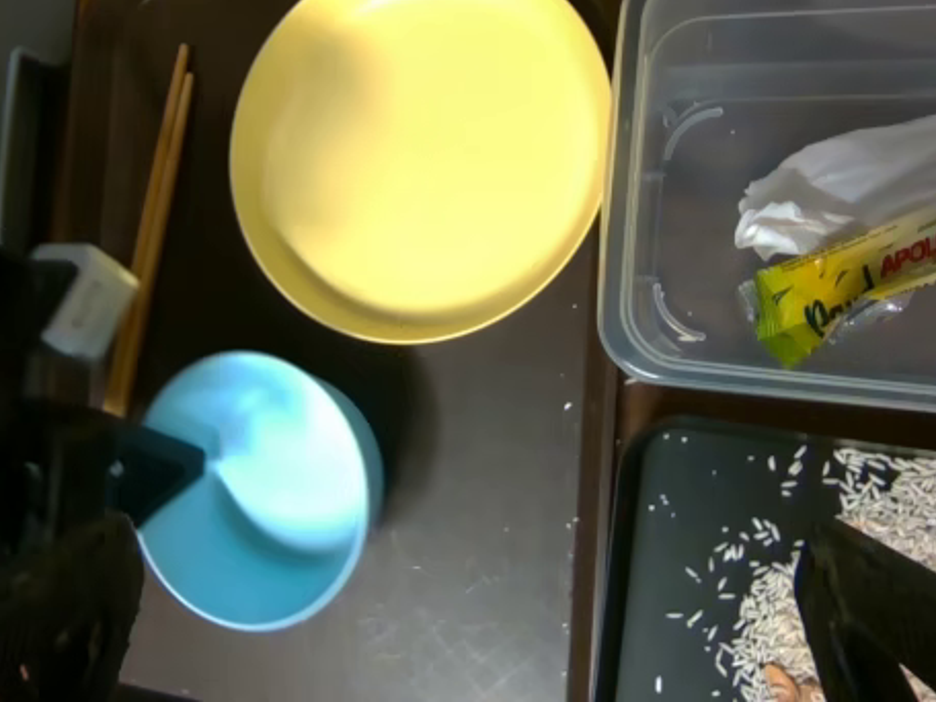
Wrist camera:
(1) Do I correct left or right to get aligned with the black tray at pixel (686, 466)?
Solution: right
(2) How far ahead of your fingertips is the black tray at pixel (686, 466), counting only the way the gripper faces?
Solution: about 16.7 cm
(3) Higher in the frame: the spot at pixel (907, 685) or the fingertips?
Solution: the fingertips
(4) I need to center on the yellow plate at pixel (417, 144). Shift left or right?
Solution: left
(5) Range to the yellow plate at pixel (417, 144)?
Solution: about 32.5 cm
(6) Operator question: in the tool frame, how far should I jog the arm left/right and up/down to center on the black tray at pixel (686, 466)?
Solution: right by 9.7 cm and down by 10.3 cm
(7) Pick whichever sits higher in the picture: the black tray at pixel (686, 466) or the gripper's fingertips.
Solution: the black tray at pixel (686, 466)
